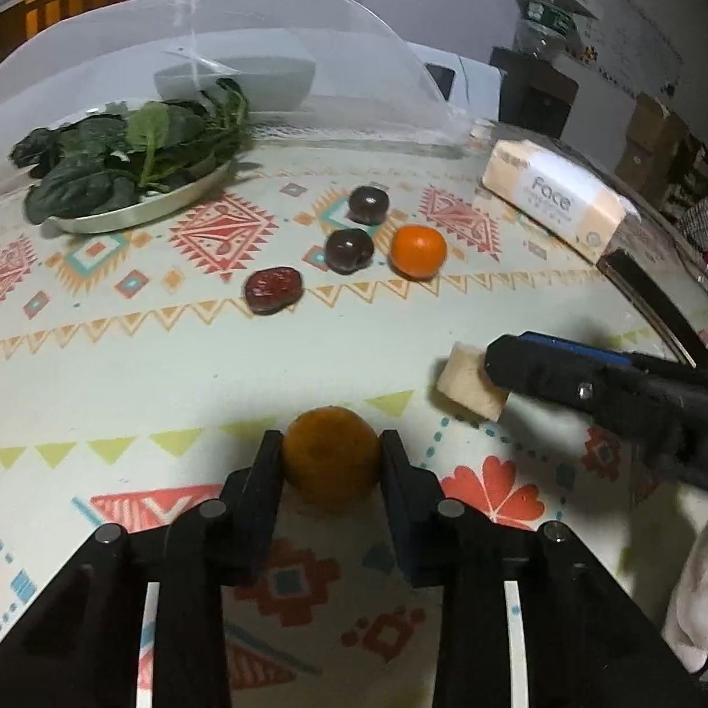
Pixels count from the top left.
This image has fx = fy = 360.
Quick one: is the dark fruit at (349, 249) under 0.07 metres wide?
yes

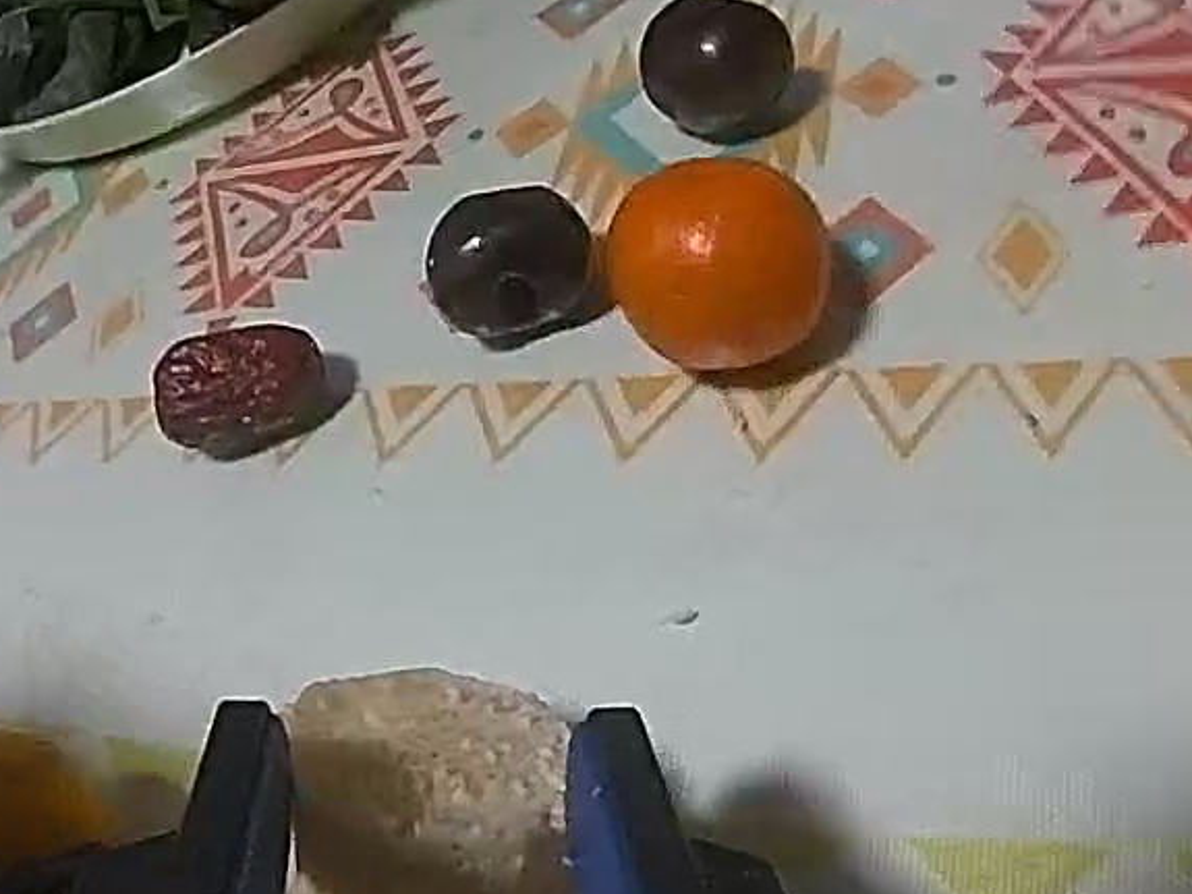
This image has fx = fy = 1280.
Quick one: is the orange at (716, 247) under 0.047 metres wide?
yes

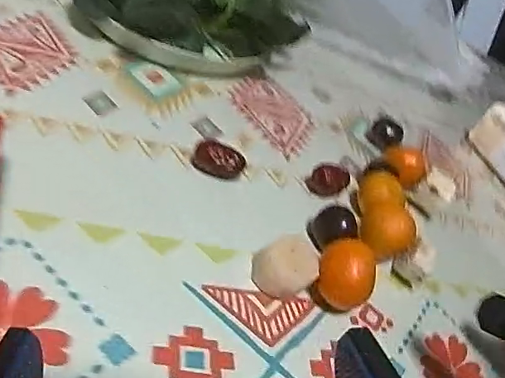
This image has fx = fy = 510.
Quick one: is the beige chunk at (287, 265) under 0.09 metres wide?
yes

